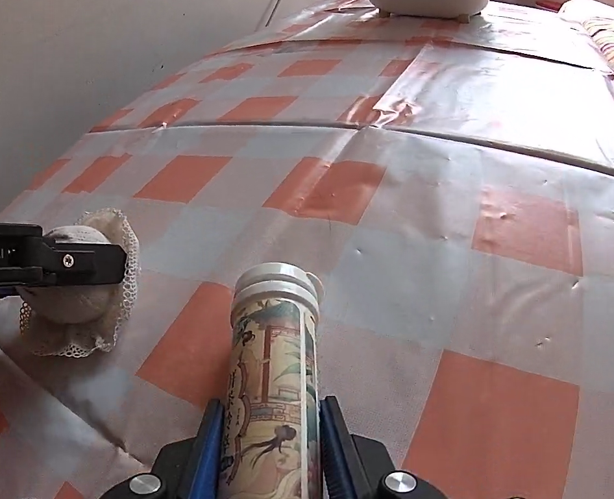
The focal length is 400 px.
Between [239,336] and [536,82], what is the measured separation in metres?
0.360

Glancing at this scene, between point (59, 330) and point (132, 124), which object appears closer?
point (59, 330)

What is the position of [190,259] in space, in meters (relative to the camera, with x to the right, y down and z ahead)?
(-0.061, 0.004, 0.204)

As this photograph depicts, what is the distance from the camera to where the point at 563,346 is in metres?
0.129

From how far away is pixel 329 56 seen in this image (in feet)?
1.413

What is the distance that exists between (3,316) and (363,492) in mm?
251

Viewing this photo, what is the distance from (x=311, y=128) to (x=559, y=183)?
0.177 metres

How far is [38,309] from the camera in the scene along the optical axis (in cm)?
16.0

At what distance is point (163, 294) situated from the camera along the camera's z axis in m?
0.189

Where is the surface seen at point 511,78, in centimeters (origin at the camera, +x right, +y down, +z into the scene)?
(19.6, -17.0, 32.2)

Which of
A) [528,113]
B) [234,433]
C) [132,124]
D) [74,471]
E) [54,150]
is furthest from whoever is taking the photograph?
[54,150]

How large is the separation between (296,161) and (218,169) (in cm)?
5.6

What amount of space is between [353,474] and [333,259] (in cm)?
11.5

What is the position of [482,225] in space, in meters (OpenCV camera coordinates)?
(0.087, -0.014, 0.185)

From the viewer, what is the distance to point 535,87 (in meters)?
0.303

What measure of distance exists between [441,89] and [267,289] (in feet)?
0.881

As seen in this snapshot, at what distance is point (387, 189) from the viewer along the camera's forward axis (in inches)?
8.56

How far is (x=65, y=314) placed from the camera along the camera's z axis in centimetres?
16.0

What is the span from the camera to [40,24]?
468 mm

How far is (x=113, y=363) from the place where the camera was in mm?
161

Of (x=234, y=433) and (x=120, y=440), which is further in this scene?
(x=120, y=440)

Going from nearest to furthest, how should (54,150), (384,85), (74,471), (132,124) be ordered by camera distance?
(74,471)
(384,85)
(132,124)
(54,150)

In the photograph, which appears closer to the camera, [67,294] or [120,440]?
[120,440]
